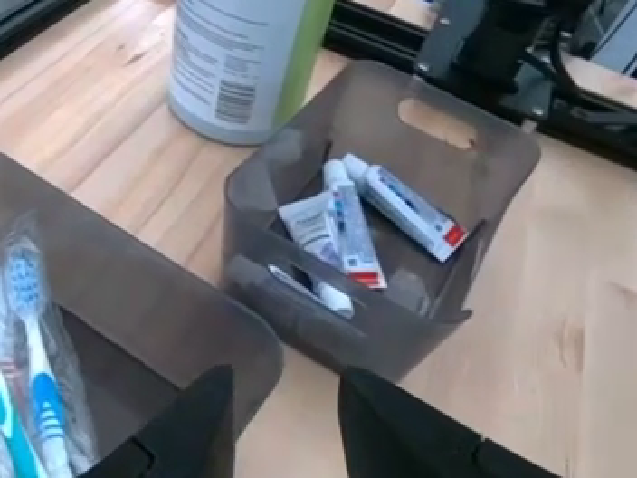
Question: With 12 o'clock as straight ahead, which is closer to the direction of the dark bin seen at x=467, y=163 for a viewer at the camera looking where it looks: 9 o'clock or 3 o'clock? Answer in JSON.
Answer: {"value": "3 o'clock"}

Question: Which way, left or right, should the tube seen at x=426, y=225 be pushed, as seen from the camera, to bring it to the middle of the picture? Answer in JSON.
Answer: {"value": "left"}

